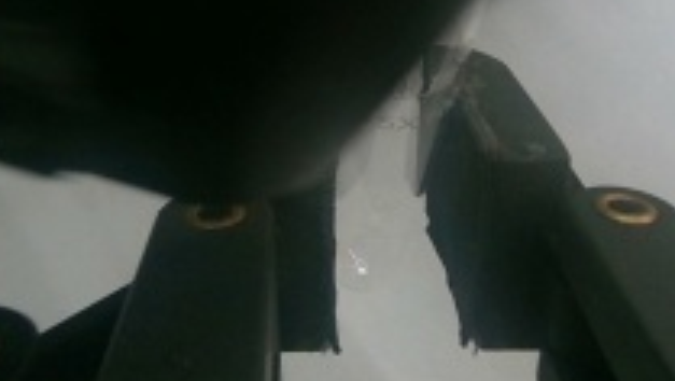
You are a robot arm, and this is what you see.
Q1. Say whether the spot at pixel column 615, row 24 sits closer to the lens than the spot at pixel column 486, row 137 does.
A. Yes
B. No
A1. B

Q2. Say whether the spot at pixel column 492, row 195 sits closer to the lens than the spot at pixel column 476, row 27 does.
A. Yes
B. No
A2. A

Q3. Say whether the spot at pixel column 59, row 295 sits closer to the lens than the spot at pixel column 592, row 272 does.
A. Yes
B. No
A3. B

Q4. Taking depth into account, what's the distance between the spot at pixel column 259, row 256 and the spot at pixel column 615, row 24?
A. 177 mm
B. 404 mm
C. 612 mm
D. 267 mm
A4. A

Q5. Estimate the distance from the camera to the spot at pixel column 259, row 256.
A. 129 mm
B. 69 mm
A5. B

